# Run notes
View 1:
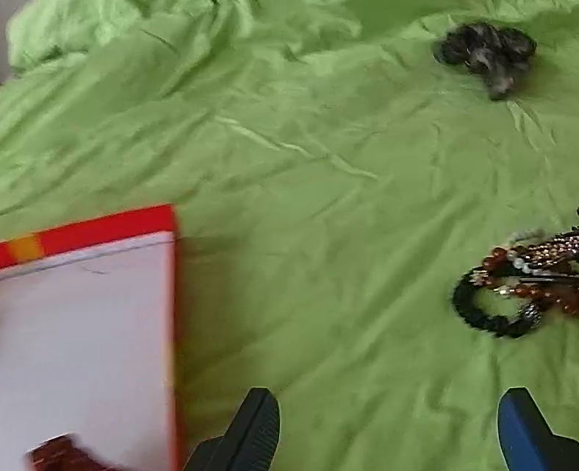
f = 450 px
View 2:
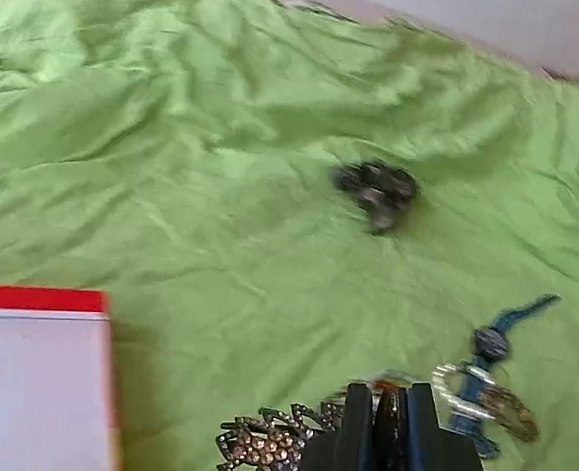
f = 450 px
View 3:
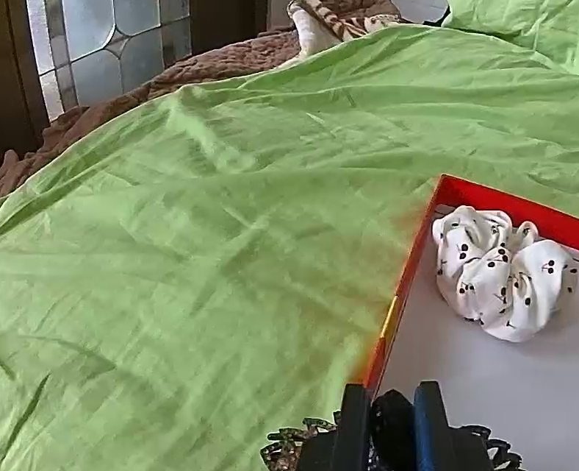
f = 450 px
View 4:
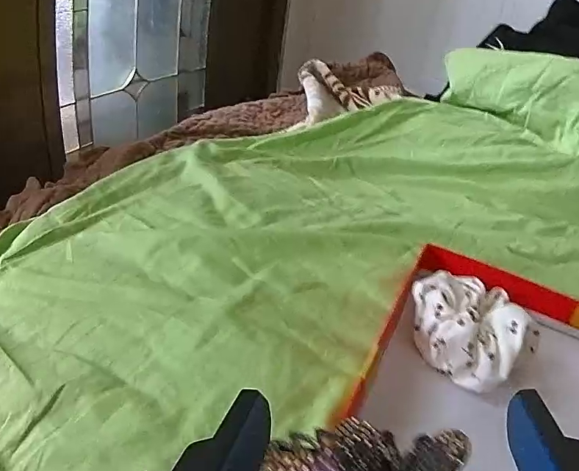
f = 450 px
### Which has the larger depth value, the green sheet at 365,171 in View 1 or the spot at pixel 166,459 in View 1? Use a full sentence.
When the green sheet at 365,171 in View 1 and the spot at pixel 166,459 in View 1 are compared by camera distance, the farther is the green sheet at 365,171 in View 1.

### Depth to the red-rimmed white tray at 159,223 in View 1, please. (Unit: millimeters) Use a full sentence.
In camera coordinates, the red-rimmed white tray at 159,223 in View 1 has a depth of 296 millimetres.

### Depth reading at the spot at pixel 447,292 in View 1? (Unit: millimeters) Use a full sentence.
From the lens, the spot at pixel 447,292 in View 1 is about 239 millimetres away.

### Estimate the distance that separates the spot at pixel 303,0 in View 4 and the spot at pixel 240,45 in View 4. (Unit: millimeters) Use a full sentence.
Taking depth into account, the spot at pixel 303,0 in View 4 and the spot at pixel 240,45 in View 4 are 210 millimetres apart.

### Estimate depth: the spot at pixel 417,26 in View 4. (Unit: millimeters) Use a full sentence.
Looking through the camera, the spot at pixel 417,26 in View 4 is about 930 millimetres away.

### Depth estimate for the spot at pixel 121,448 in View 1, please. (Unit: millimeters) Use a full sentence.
The spot at pixel 121,448 in View 1 has a depth from the camera of 197 millimetres.

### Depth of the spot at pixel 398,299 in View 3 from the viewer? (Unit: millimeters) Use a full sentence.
Measured from the camera, the spot at pixel 398,299 in View 3 is 202 millimetres away.

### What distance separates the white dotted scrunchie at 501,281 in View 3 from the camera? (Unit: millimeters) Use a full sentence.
From the look of it, the white dotted scrunchie at 501,281 in View 3 is 195 millimetres from the camera.

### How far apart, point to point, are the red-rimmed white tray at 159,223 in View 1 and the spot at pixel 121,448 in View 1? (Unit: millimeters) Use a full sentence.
The straight-line distance between the red-rimmed white tray at 159,223 in View 1 and the spot at pixel 121,448 in View 1 is 148 millimetres.

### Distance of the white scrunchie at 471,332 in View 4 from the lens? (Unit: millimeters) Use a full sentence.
The distance from the camera to the white scrunchie at 471,332 in View 4 is 227 millimetres.

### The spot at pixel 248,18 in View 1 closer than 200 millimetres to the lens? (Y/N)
N.

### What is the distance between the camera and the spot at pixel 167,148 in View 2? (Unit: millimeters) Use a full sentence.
Measured from the camera, the spot at pixel 167,148 in View 2 is 532 millimetres away.

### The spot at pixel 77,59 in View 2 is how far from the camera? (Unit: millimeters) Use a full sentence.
The depth of the spot at pixel 77,59 in View 2 is 517 millimetres.

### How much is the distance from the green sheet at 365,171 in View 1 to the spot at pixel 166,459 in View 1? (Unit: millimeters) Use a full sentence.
A string stretched from the green sheet at 365,171 in View 1 to the spot at pixel 166,459 in View 1 would measure 231 millimetres.

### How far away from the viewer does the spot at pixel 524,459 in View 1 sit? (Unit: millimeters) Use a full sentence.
The spot at pixel 524,459 in View 1 appears at a camera distance of 78 millimetres.

